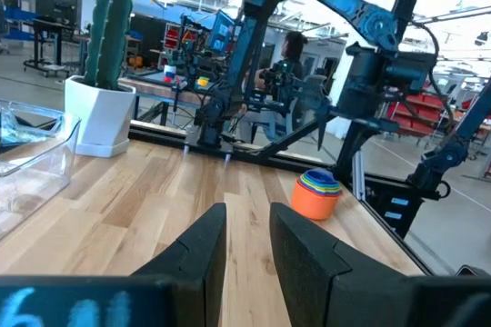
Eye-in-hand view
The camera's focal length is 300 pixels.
what's the forward distance to the orange cup at pixel x=315, y=205 from the fingertips along the approach axis
Give it in inches.
14.8 in

Does the orange cup at pixel x=315, y=205 lie left or right of the jaws?
Right

